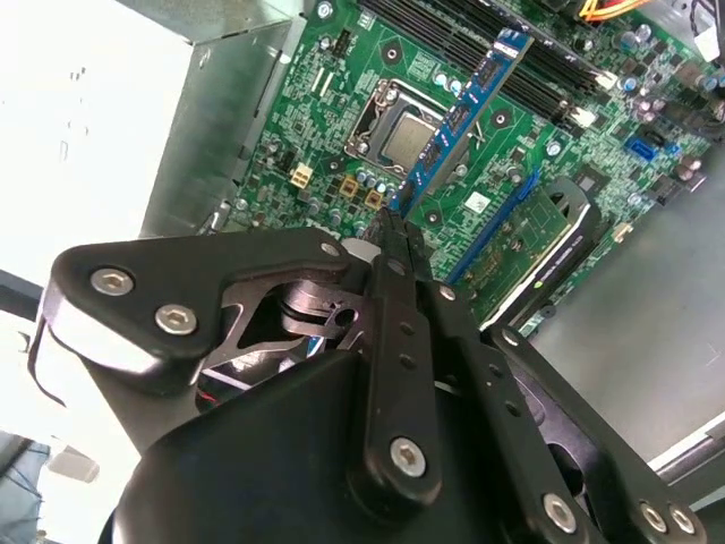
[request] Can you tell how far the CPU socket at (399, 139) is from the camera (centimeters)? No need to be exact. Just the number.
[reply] 27
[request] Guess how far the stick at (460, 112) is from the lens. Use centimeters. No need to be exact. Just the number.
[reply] 18
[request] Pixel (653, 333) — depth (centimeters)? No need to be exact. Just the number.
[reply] 25
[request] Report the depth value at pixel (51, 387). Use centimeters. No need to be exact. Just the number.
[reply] 8
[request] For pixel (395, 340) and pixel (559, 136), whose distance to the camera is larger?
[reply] pixel (559, 136)
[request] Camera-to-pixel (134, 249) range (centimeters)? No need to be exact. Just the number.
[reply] 8
